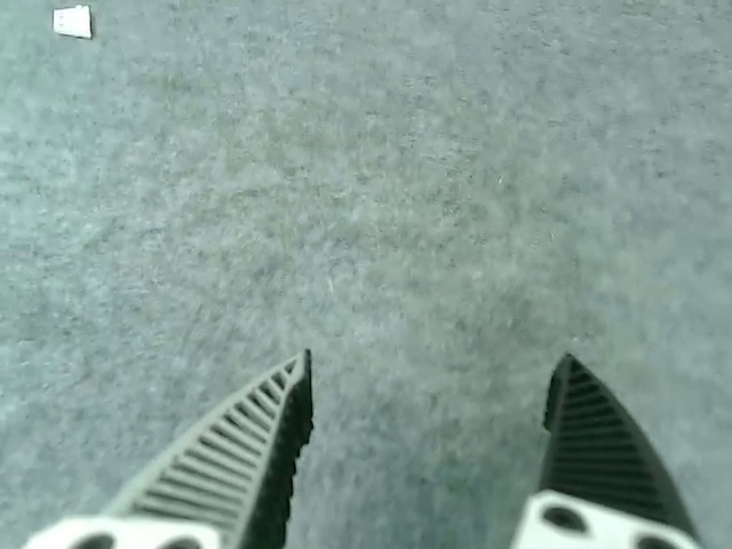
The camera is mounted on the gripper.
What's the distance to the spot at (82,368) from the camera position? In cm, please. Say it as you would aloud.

Nineteen centimetres.

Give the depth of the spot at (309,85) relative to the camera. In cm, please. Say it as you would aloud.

Twenty-eight centimetres.

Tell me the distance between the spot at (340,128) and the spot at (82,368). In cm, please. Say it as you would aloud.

Sixteen centimetres.

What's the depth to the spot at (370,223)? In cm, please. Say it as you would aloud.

Twenty-three centimetres.

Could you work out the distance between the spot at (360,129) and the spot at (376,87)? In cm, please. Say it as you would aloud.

Three centimetres.

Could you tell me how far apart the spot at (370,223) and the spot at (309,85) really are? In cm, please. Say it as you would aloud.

Ten centimetres.

